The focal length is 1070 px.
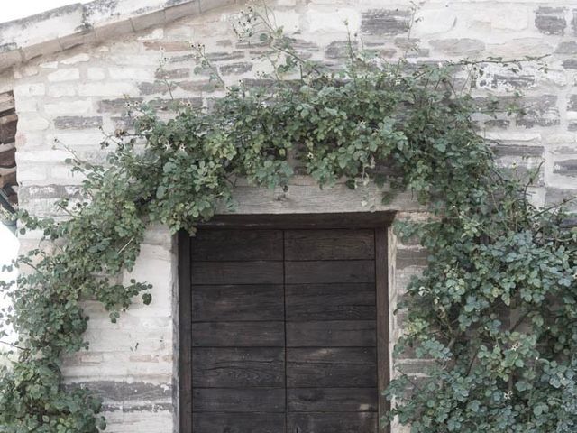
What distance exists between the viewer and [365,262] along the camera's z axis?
18.9 ft

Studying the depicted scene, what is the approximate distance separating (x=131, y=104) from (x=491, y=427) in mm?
2429

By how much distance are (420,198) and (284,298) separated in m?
0.92

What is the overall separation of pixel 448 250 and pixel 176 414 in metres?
1.62

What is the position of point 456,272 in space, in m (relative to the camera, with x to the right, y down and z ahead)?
(0.82, 0.27, 5.20)

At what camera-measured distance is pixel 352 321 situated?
571cm

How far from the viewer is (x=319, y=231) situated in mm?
5793

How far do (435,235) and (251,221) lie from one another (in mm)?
985

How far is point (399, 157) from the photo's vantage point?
5328 mm

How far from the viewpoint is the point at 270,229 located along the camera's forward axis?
19.0 ft

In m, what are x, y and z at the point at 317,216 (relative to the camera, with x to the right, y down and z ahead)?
(0.15, 0.00, 5.59)

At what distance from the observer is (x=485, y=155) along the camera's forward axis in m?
5.34

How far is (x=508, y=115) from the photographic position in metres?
5.54

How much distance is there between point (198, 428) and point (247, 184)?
1.31 m

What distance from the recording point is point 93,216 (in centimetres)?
534

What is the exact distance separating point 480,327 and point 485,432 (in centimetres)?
51

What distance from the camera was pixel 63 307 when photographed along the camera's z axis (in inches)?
209

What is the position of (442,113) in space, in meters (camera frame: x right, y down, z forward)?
(0.78, -0.52, 5.45)
